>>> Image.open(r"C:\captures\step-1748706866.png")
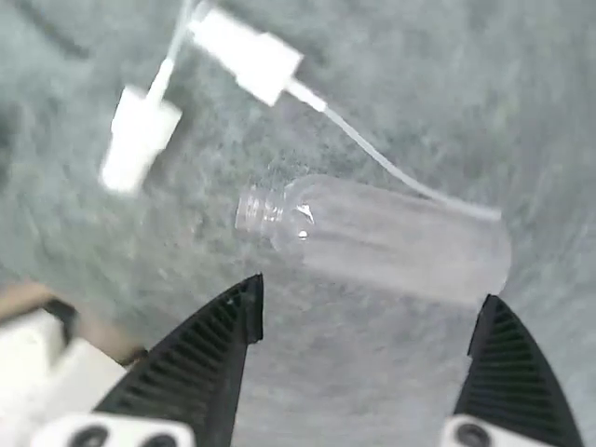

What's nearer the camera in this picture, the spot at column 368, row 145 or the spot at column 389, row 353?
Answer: The spot at column 368, row 145.
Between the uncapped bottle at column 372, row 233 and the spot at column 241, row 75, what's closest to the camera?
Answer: The spot at column 241, row 75.
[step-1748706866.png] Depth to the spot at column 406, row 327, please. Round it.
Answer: 23 centimeters.
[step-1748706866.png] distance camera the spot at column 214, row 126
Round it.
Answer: 19 centimeters.
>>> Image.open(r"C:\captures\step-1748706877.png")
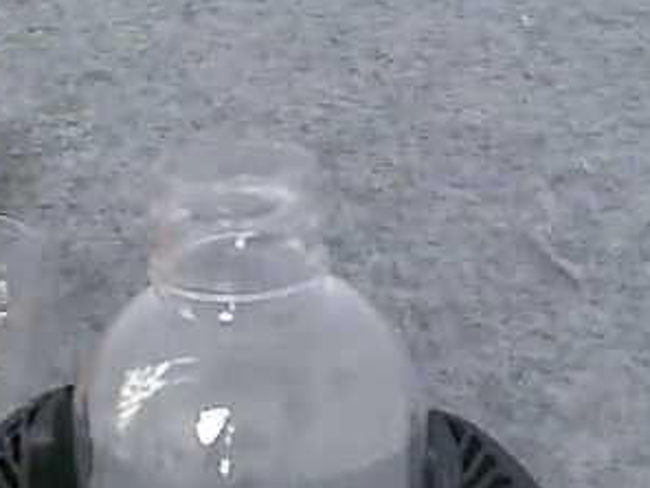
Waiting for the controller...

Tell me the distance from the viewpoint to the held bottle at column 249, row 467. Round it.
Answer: 12 centimeters.
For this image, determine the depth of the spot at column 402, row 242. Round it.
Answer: 34 centimeters.
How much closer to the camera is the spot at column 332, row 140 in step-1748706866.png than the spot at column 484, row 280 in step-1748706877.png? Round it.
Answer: 14 centimeters.
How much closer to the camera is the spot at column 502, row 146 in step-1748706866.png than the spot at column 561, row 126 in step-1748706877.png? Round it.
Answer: 21 centimeters.
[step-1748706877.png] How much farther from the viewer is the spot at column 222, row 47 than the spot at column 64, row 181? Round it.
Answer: 7 centimeters.
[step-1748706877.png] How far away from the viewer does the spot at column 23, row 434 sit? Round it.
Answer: 11 centimeters.
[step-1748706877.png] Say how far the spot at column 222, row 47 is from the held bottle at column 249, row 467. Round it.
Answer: 32 centimeters.
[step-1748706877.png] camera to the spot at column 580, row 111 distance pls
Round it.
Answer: 41 centimeters.
